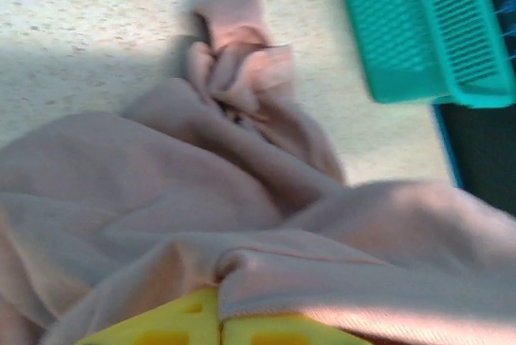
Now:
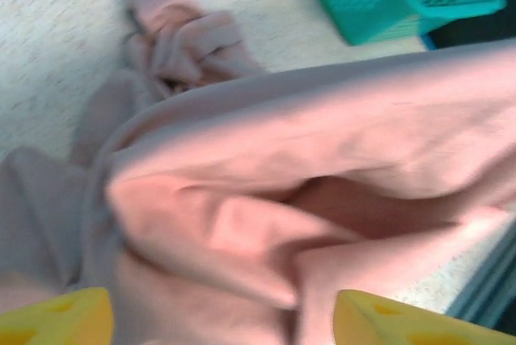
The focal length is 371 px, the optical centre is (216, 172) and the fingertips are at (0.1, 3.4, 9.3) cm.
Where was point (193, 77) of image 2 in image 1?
[250, 107]
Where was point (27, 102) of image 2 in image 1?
[62, 102]
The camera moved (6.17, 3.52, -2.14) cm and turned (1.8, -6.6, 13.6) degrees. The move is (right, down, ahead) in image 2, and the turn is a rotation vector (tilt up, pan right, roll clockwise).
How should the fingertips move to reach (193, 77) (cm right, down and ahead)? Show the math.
Match in image 1: (250, 107)
Lens distortion: small
With the camera's turn undone = (250, 107) rotated by (-1.8, 6.6, -13.6) degrees = (278, 107)
Shift in x = 278 - 193 = 85 px
Pixels from centre = 278 - 216 = 62 px
Depth = (focal length * move right - pixels from centre * move ahead) / shift = (371 * 6.17 - 62 * (-2.14)) / 85 = (2289.07 - (-132.68)) / 85 = 2421.75 / 85 = 28.5 cm
Right of the camera = (x - centre x) * depth / focal length = (193 - 216) * 28.5 / 371 = -1.8 cm
Down from the camera = (y - centre y) * depth / focal length = (77 - 172) * 28.5 / 371 = -7.3 cm
From the fingertips = (right, down, depth) - fingertips = (-1.8, -7.3, 28.5) - (0.1, 3.4, 9.3) = (-1.9, -10.7, 19.2) cm
Would closing now pinch that exact spot? no
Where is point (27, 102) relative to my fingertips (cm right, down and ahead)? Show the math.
Match in image 1: (62, 102)
Lens distortion: small
With the camera's turn undone = (62, 102) rotated by (-1.8, 6.6, -13.6) degrees = (100, 148)
Shift in x = 100 - 27 = 73 px
Pixels from centre = 100 - 216 = -116 px
Depth = (focal length * move right - pixels from centre * move ahead) / shift = (371 * 6.17 - (-116) * (-2.14)) / 73 = (2289.07 - 248.24) / 73 = 2040.83 / 73 = 28.0 cm
Right of the camera = (x - centre x) * depth / focal length = (27 - 216) * 28.0 / 371 = -14.3 cm
Down from the camera = (y - centre y) * depth / focal length = (102 - 172) * 28.0 / 371 = -5.3 cm
From the fingertips = (right, down, depth) - fingertips = (-14.3, -5.3, 28.0) - (0.1, 3.4, 9.3) = (-14.4, -8.7, 18.7) cm
Would closing now pinch that exact spot? no
